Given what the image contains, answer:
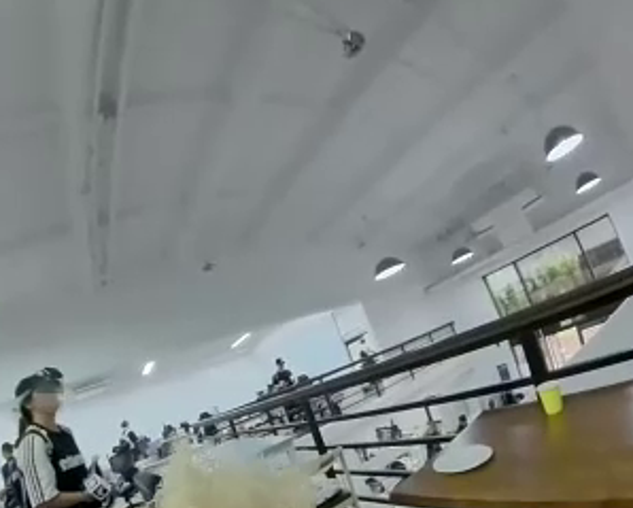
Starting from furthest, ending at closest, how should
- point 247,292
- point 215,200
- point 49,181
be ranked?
1. point 247,292
2. point 215,200
3. point 49,181

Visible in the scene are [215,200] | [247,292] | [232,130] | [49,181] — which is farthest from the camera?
[247,292]

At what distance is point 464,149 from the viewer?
5.093 meters

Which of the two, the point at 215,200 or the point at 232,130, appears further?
the point at 215,200

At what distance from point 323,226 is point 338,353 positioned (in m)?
2.178

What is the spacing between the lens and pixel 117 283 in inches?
156.27

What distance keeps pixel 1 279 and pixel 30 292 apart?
49.8 cm

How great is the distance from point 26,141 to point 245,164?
2.198m

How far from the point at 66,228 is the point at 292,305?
3447mm

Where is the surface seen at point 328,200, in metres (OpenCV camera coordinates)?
(0.175, -0.769, 5.013)

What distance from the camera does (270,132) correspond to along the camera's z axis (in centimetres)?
355.1

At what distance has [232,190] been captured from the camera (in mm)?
3931

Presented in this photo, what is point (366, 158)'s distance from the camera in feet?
15.072

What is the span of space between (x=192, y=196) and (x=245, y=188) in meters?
0.664

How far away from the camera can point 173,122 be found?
9.220 ft

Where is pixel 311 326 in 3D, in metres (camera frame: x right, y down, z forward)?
(-0.065, 1.221, 5.591)

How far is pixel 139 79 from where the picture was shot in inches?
91.64

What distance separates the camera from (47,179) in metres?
2.326

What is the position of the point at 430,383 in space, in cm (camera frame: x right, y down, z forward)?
(227.0, 231.0, 595.5)

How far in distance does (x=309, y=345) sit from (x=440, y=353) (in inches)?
172.49

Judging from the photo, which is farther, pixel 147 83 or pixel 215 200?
pixel 215 200

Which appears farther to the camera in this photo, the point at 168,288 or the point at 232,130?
the point at 168,288

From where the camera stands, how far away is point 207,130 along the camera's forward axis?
3.094 m
